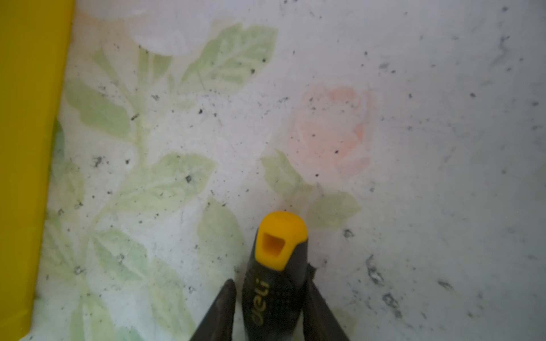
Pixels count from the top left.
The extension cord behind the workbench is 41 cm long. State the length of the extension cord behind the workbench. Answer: The extension cord is 41 cm long.
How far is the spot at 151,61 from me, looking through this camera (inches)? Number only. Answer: 3.9
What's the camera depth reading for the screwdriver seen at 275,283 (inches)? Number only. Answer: 3.0
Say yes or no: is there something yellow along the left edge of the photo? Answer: Yes, there is.
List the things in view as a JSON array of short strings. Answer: ["black and yellow tool handle", "yellow object at the left edge", "dark gripper tips", "patterned surface"]
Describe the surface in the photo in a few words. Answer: A worn white surface with a faded leaf and flower pattern
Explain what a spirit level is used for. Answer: A spirit level is used to check whether a surface is perfectly horizontal or vertical.
